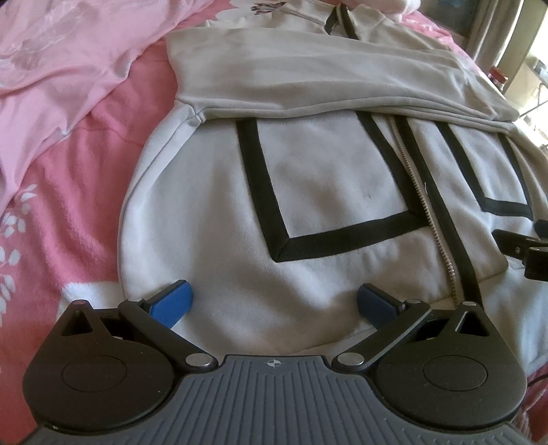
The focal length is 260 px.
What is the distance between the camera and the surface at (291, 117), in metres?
0.199 metres.
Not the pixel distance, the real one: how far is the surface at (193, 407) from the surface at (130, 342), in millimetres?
32 millimetres.
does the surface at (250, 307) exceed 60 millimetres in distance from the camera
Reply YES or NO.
YES.
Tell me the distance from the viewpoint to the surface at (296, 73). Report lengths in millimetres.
216 millimetres.
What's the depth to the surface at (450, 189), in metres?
0.175 metres.
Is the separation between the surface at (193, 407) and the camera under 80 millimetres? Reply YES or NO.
YES.
